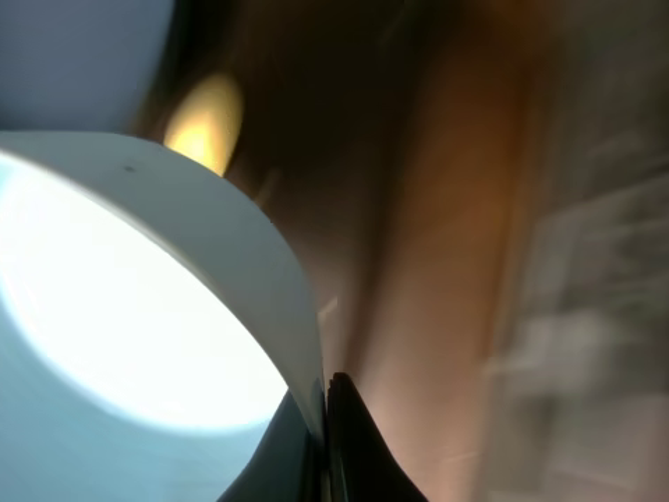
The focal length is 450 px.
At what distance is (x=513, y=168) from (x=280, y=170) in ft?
0.385

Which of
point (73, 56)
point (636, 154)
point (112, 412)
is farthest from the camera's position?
point (73, 56)

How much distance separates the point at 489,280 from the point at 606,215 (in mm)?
62

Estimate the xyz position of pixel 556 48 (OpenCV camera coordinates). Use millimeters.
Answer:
(105, -96, 219)

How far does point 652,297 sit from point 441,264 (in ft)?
0.322

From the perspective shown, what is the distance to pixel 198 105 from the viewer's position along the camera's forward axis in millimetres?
242

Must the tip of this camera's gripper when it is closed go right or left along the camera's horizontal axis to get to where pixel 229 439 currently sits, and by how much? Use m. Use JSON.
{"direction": "left", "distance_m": 0.028}

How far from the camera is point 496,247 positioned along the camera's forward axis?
23.1 centimetres

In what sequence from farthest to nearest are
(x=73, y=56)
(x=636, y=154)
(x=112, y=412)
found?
(x=73, y=56) > (x=636, y=154) > (x=112, y=412)

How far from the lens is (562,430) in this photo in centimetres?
23.3

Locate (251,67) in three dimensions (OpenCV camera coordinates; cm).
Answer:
(-4.4, -9.8, 23.8)

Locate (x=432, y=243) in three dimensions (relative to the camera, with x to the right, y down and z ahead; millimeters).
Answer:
(50, -4, 235)

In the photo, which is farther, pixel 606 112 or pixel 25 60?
pixel 25 60

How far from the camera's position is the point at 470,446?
9.47 inches

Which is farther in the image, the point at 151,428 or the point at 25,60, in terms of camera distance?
the point at 25,60

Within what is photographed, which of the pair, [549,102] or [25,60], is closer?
[549,102]

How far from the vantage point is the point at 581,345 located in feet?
0.746

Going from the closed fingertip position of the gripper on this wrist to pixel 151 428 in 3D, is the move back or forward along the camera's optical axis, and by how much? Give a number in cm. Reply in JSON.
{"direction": "forward", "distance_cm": 4.9}

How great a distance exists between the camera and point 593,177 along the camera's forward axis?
0.723ft

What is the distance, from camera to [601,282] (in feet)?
0.734

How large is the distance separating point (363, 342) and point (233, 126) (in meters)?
0.136

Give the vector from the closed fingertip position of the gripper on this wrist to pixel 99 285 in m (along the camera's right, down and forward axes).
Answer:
(-0.066, -0.024, 0.039)

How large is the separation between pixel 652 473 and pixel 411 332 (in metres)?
0.135

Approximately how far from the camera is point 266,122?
0.784 ft

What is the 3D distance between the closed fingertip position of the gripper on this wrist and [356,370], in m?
0.154

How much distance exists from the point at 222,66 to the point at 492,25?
138mm

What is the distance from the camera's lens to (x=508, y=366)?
0.234m
